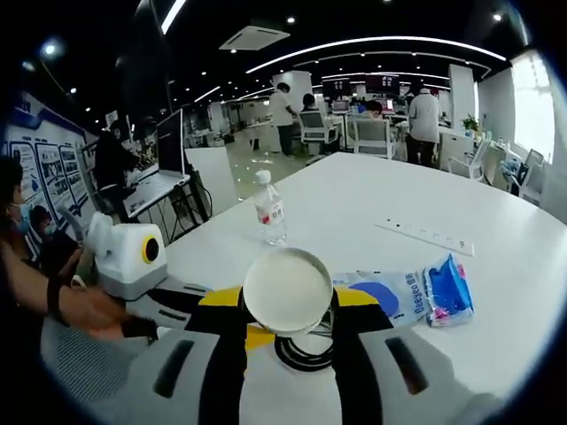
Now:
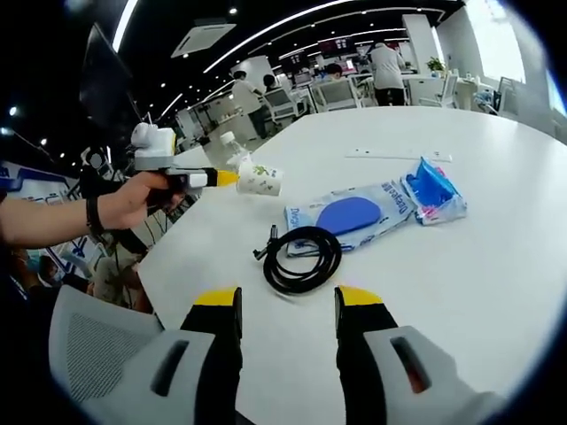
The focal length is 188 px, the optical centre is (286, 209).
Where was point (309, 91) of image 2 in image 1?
[344, 120]
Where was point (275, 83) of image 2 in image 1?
[313, 104]
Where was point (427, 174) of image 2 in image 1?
[450, 275]
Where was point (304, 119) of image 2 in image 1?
[335, 157]
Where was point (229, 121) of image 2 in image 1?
[258, 128]
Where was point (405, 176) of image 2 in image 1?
[429, 269]
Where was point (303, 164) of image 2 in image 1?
[331, 219]
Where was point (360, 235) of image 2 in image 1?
hidden
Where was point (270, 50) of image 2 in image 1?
[315, 68]
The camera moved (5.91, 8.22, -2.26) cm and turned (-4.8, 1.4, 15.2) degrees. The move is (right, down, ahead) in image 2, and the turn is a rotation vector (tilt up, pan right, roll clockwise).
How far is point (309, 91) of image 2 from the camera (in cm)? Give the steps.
In image 1: (344, 120)
Lens distortion: too large to triangulate
Estimated depth ~ 298.0 cm
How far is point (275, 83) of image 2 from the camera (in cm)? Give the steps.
In image 1: (313, 104)
Lens distortion: too large to triangulate
Estimated depth ~ 243.1 cm
